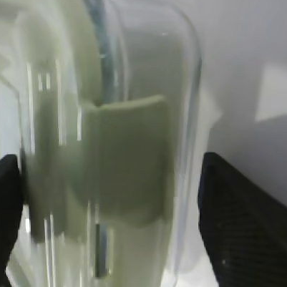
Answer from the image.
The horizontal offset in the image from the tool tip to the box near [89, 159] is 0.5 cm left.
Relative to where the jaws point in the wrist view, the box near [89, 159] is 2.4 cm up.
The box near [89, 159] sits 8.8 cm from the camera.
